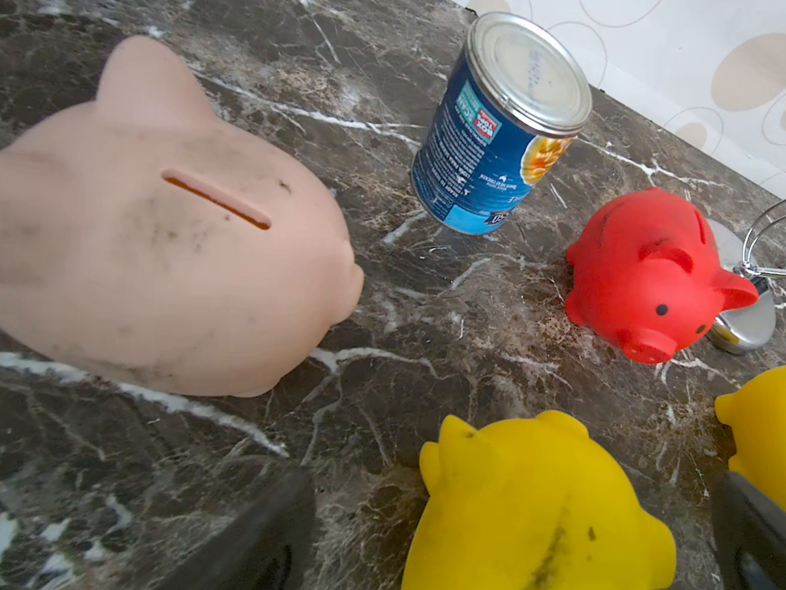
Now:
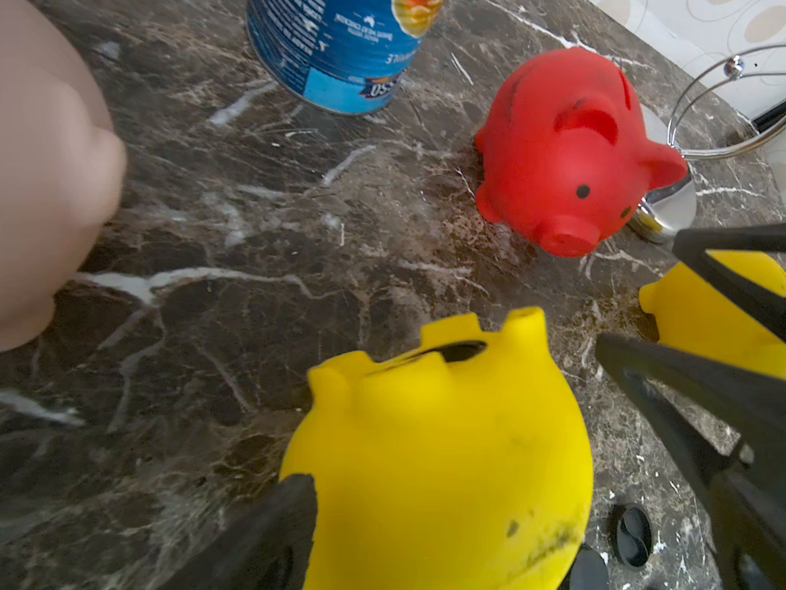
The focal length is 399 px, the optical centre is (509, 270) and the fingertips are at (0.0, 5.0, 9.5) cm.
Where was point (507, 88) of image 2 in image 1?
[597, 219]
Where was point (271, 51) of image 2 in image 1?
[427, 192]
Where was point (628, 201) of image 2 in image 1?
[702, 321]
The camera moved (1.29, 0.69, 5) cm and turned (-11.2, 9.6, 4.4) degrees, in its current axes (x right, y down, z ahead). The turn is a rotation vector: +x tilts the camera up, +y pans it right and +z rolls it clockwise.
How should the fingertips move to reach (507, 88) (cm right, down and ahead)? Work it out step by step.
Match in image 1: (597, 219)
Lens distortion: small, but non-square pixels can throw off triangulation
Depth ≈ 24.4 cm
Right of the camera ≈ -0.1 cm
Down from the camera ≈ -10.4 cm
Offset = (right, down, depth) − fingertips = (-0.1, -10.4, 24.4) − (0.0, 5.0, 9.5) = (-0.1, -15.4, 14.9) cm
Would closing now pinch that exact spot? no
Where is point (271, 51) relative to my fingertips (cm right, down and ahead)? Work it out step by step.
Match in image 1: (427, 192)
Lens distortion: small
With the camera's turn undone = (427, 192) rotated by (11.2, -9.6, -4.4) degrees = (337, 110)
Parallax in x = 337 − 271 = 66 px
Pixels from centre = 337 − 509 = -172 px
Depth = (focal length × move right − pixels from centre × move ahead) / parallax = (399 × 1.29 − (-172) × 5) / 66 = (514.71 − (-860)) / 66 = 1374.71 / 66 = 20.8 cm
Right of the camera ≈ -12.4 cm
Down from the camera ≈ -10.6 cm
Offset = (right, down, depth) − fingertips = (-12.4, -10.6, 20.8) − (0.0, 5.0, 9.5) = (-12.4, -15.6, 11.3) cm
Would closing now pinch that exact spot? no
